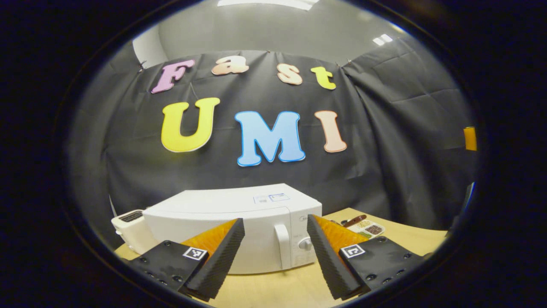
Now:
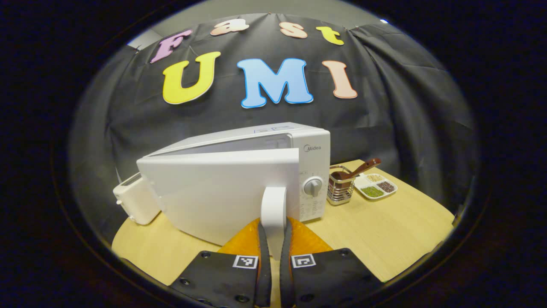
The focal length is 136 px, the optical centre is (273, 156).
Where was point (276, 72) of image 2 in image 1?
[271, 128]
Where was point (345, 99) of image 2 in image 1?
[335, 153]
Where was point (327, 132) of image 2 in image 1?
[318, 204]
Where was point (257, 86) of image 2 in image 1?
[253, 143]
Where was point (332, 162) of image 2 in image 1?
[325, 213]
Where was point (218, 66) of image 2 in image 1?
[216, 116]
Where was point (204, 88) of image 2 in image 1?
[203, 141]
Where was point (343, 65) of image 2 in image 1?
[334, 114]
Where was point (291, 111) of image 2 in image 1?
[284, 169]
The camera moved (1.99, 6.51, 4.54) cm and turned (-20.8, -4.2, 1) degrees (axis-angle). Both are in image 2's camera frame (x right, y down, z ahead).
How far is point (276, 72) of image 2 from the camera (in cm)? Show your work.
In image 1: (271, 128)
Lens distortion: too large to triangulate
Depth by eye ~ 56.1 cm
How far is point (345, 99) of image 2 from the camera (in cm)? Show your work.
In image 1: (335, 153)
Lens distortion: too large to triangulate
Depth by eye ~ 63.0 cm
